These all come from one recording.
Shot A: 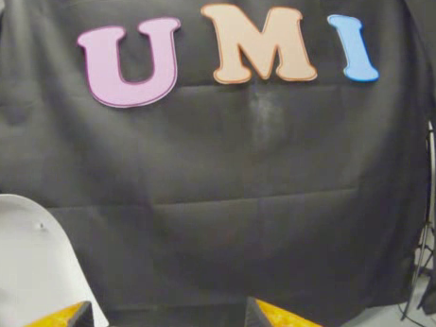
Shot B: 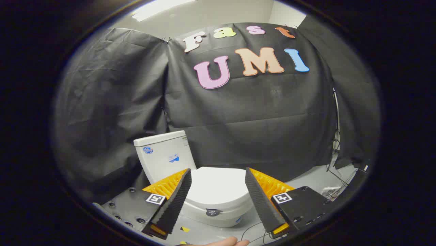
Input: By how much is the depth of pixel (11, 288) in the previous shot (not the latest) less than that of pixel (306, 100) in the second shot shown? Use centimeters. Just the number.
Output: 16.2
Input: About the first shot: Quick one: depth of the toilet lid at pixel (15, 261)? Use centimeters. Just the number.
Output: 49.1
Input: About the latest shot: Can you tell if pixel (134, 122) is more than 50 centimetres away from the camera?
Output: Yes.
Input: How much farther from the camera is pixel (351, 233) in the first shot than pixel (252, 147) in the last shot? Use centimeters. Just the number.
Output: 13.6
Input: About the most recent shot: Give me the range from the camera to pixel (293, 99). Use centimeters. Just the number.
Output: 64.0
